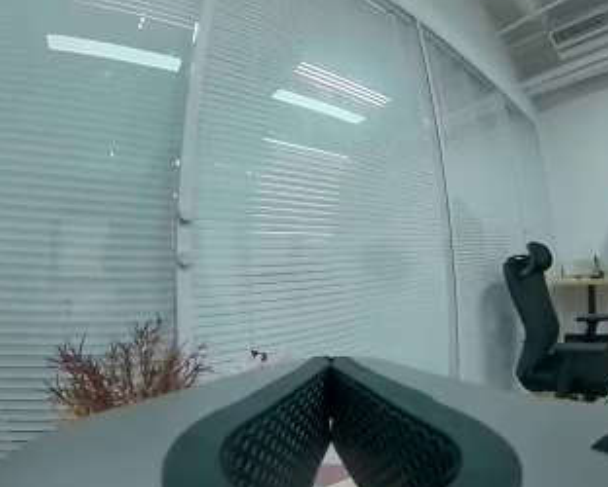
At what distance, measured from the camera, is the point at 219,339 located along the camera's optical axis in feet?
2.172

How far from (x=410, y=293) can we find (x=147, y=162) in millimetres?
922

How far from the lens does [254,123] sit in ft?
2.411

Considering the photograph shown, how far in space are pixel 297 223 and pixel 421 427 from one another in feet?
2.404

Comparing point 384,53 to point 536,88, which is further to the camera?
point 536,88

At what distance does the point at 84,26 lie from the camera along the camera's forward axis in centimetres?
49.9

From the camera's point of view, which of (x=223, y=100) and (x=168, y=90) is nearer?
(x=168, y=90)

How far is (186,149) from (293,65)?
44.4cm

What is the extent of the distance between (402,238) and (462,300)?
1.666ft

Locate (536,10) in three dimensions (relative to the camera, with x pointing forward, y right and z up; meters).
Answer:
(1.896, 2.312, 2.308)

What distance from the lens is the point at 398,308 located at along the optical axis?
991mm

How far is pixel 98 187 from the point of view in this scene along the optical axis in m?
0.542

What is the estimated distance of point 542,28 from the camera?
211.5cm

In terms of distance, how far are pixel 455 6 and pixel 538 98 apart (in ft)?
6.138

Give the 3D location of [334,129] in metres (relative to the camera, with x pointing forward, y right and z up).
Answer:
(0.880, 0.093, 0.360)

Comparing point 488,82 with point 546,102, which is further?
point 546,102

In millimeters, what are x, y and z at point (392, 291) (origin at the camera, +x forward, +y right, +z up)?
(977, 301, -167)

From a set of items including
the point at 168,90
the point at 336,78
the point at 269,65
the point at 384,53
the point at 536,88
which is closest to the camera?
the point at 168,90

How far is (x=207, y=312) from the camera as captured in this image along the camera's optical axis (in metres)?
0.652

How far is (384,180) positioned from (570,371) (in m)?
1.246

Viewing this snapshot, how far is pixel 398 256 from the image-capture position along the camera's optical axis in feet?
3.300

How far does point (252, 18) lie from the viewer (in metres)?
0.737

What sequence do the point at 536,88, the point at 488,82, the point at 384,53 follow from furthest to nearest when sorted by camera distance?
the point at 536,88, the point at 488,82, the point at 384,53
